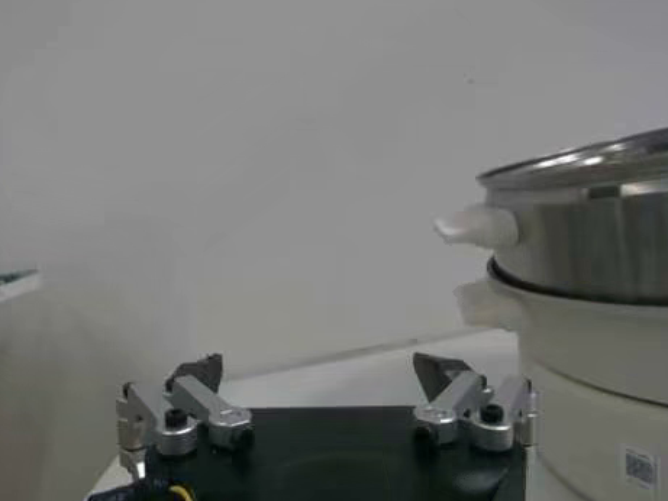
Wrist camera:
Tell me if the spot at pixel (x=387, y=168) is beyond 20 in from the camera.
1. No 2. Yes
2.
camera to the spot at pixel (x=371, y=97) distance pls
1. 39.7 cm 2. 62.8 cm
2.
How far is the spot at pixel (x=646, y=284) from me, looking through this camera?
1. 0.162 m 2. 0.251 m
2.
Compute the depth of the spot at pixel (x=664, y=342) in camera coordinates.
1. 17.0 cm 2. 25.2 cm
2.
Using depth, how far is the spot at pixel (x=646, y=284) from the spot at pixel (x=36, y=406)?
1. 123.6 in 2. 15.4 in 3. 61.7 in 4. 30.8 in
4.
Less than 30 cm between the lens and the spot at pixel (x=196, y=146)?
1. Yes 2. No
2.
